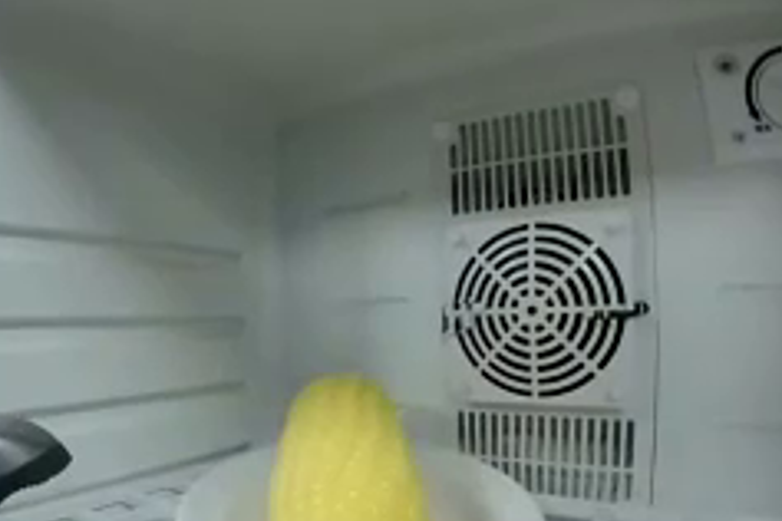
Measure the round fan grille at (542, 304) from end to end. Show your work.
Physical span: about 8.0 cm
Edge pixels: (501, 388), (579, 231)
Span in the image = sqrt((579 - 501)^2 + (388 - 231)^2) = 175 px
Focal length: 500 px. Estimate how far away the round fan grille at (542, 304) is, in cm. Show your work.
Distance from the camera = focal length * physical span / span in the image = 500 * 8.0 / 175 = 22.9 cm
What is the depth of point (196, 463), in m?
0.266
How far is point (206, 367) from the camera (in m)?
0.272
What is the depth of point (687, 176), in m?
0.182
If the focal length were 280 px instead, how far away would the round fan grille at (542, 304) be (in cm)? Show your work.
Distance from the camera = focal length * physical span / span in the image = 280 * 8.0 / 175 = 12.8 cm
